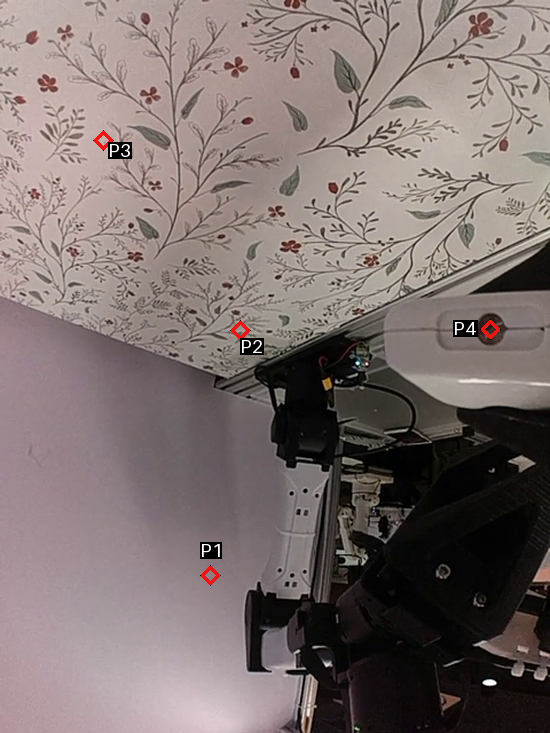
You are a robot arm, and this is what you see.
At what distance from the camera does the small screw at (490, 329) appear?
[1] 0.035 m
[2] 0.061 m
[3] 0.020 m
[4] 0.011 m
2

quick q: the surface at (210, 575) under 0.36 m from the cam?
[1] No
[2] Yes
1

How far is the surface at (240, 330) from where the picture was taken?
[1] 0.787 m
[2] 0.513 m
2

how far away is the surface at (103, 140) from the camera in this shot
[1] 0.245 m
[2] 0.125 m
1

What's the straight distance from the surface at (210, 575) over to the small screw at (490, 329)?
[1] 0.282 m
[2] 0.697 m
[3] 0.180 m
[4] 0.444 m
2

